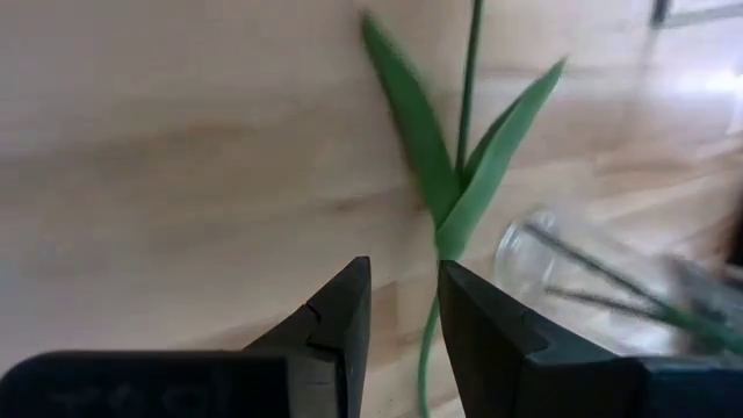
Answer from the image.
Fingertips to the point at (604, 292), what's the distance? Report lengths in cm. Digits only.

22.4

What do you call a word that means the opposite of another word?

It is called an antonym.

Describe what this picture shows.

A black gripper is over a light wooden surface near a green stem with two long leaves, with a blurry clear object holding more green stems to the right.

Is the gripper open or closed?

The gripper is open, with a gap between its fingers.

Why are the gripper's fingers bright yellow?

They aren't yellow; they're black.

